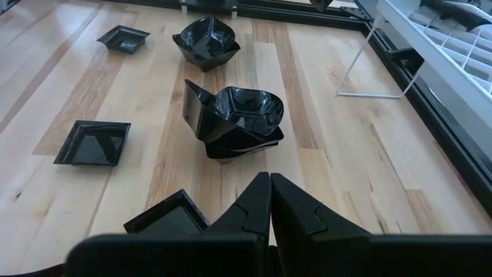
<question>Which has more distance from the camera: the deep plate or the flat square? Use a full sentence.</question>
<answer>For the flat square versus the deep plate, the deeper object is the deep plate.</answer>
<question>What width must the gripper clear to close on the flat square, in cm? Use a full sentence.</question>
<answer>A gripper closing on the flat square needs an opening of about 6cm.</answer>
